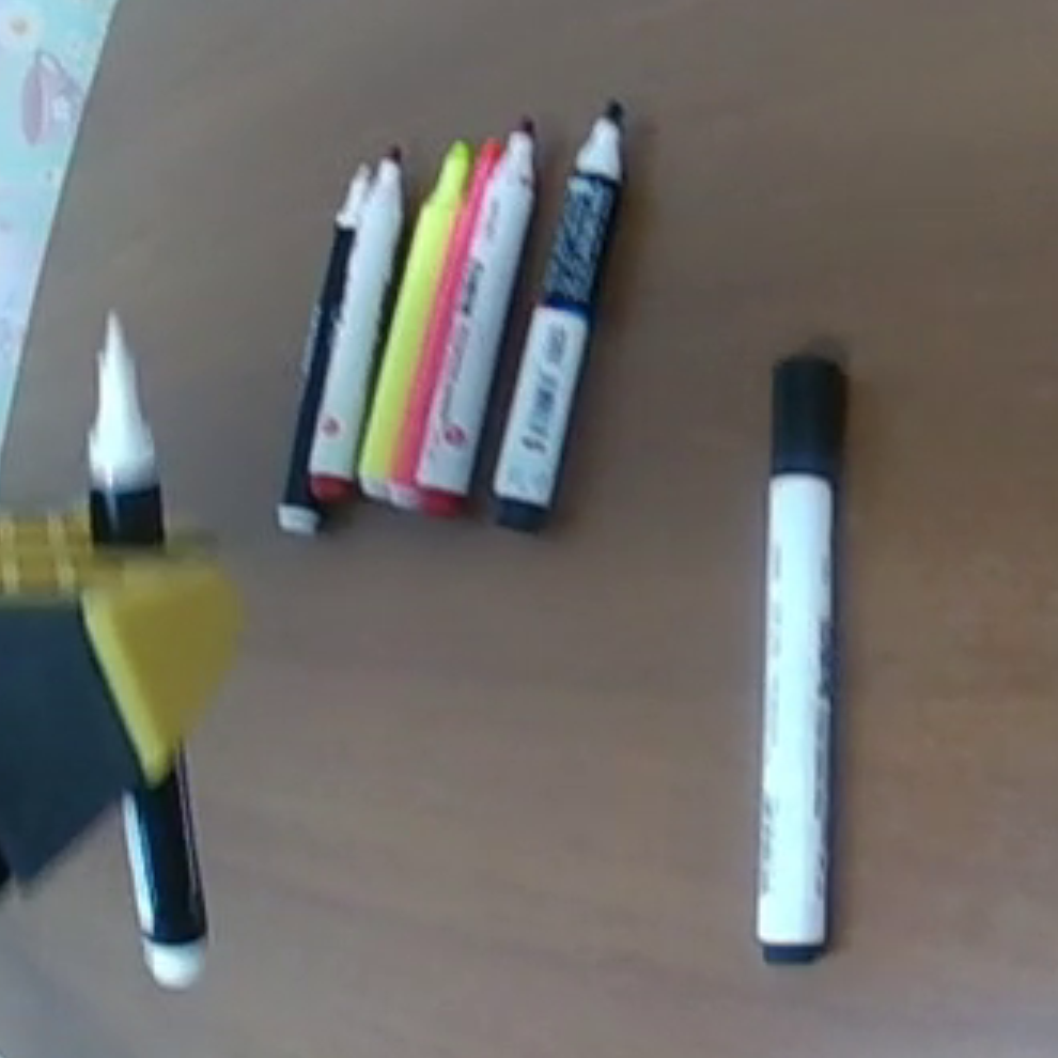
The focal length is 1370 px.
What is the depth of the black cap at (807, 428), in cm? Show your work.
Real span ≈ 2.9 cm
Opposite edges: (806, 472), (810, 353)
Apparent span = √((810 − 806)² + (472 − 353)²) = 119 px
Distance from the camera = focal length × real span ÷ apparent span = 1370 × 2.9 ÷ 119 = 33.4 cm
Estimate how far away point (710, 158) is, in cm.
38.4
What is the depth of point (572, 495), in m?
0.388
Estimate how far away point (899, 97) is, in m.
0.343
